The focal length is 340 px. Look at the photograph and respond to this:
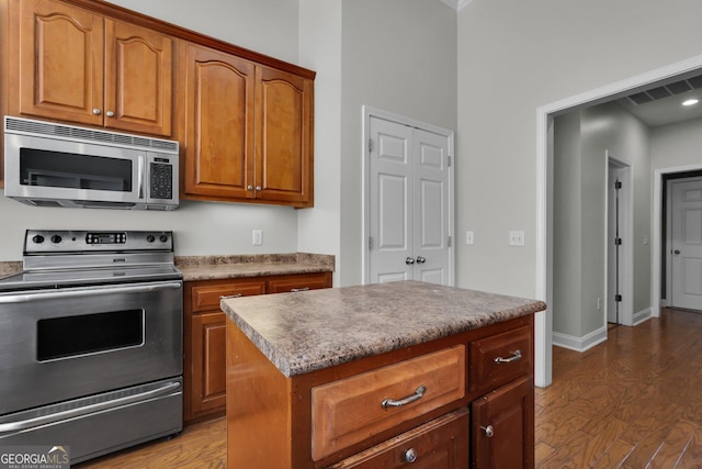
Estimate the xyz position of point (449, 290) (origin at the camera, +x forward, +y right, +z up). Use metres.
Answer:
(1.42, 0.41, -0.23)

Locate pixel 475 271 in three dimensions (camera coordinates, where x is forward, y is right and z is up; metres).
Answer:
(3.23, 1.17, -0.35)

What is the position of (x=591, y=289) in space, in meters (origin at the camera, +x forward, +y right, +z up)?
(3.66, 2.57, -0.59)

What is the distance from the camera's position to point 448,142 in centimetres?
332

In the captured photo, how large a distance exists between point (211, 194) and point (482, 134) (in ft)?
7.97

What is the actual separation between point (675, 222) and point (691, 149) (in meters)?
1.22

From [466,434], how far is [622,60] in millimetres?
2667

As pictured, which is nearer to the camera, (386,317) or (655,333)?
(386,317)

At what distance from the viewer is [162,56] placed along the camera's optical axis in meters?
2.20

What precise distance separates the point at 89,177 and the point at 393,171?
6.85 feet

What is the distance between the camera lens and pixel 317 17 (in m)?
2.85

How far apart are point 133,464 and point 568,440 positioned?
2374 mm

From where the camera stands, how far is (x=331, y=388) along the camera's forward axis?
2.36ft

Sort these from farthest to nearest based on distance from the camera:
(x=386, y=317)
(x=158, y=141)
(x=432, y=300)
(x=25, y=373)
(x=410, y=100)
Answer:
(x=410, y=100), (x=158, y=141), (x=25, y=373), (x=432, y=300), (x=386, y=317)

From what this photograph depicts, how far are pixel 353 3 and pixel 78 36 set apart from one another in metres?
1.84

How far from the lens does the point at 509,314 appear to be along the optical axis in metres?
1.06

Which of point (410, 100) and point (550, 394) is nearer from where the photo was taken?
point (550, 394)

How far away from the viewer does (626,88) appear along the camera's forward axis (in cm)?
229

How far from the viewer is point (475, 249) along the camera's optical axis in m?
3.23

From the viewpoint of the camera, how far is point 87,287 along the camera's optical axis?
170 cm

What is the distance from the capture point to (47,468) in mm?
1627

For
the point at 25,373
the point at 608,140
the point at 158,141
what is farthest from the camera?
the point at 608,140

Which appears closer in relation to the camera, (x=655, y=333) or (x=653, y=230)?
(x=655, y=333)
